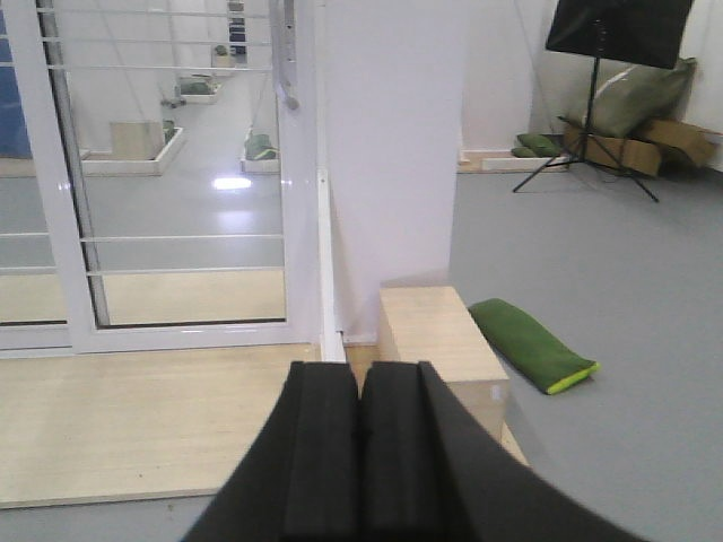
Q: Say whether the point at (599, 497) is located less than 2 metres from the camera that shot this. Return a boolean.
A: True
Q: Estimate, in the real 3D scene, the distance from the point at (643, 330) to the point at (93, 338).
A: Measured point to point, the point at (643, 330) and the point at (93, 338) are 1.84 metres apart.
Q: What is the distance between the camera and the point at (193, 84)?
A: Along the camera's viewing axis, the point at (193, 84) is 1.50 metres out.
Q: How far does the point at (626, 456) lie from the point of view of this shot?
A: The photo places the point at (626, 456) at a depth of 1.44 metres.
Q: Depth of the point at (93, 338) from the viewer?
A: From the lens, the point at (93, 338) is about 1.72 metres away.
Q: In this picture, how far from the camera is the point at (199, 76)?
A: The camera depth at the point at (199, 76) is 1.49 metres.
